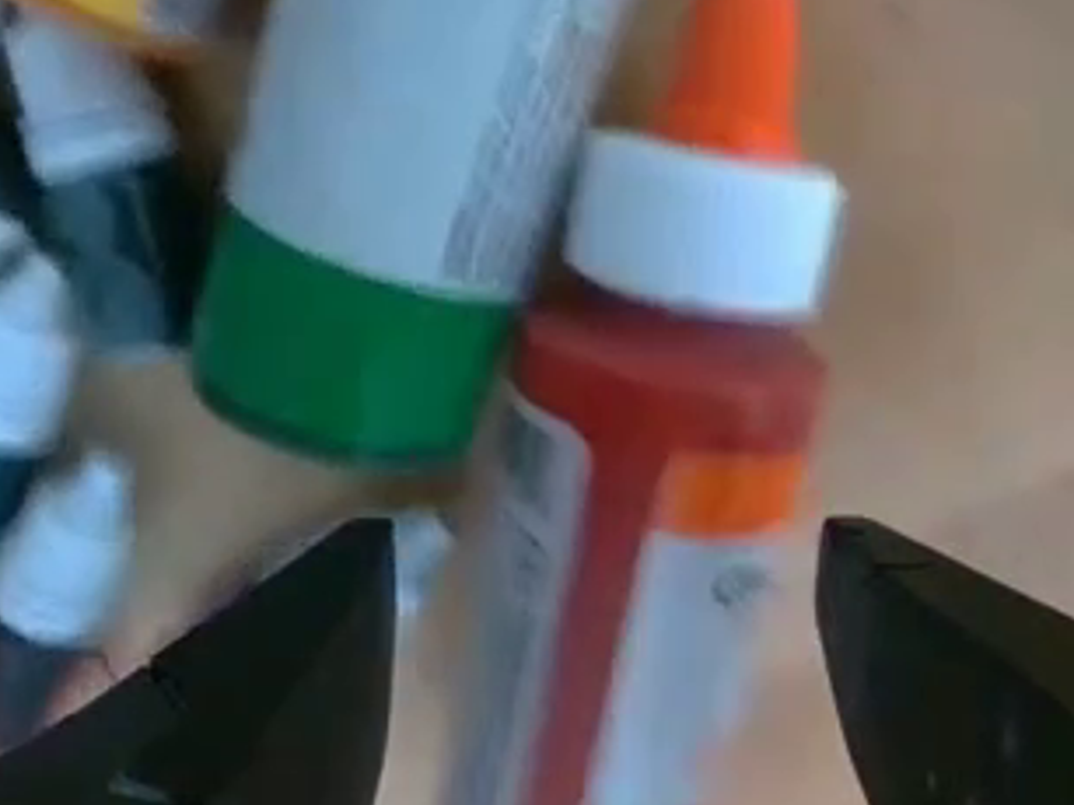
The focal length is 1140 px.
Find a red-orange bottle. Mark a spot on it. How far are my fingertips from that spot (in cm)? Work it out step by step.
Where the fingertips would meet: at (631, 576), depth ≈ 10.9 cm
Red-orange bottle: at (631, 533), depth ≈ 11.7 cm
Forward = object depth - fingertip depth = 11.7 - 10.9 = 0.8 cm
Right of the fingertips ≈ 0.1 cm
Down from the fingertips ≈ -0.3 cm
Distance = √(forward² + right² + down²) = √(0.8² + 0.1² + (-0.3)²) = 0.9 cm
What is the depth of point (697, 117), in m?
0.113
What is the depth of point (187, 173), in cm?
14.4
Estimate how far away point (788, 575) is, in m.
0.151
